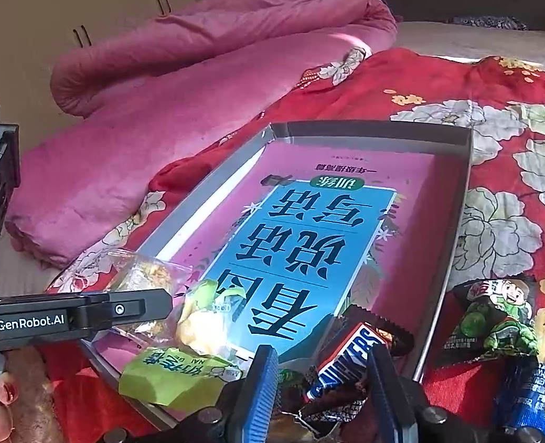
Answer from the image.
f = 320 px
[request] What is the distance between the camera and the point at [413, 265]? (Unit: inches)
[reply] 7.3 inches
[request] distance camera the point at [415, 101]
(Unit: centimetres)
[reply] 39.2 centimetres
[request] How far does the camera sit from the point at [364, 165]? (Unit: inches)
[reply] 11.3 inches
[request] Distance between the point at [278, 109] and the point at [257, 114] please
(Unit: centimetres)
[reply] 4.4 centimetres
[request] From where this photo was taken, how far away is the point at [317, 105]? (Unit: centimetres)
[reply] 45.1 centimetres
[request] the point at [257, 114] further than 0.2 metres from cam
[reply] yes
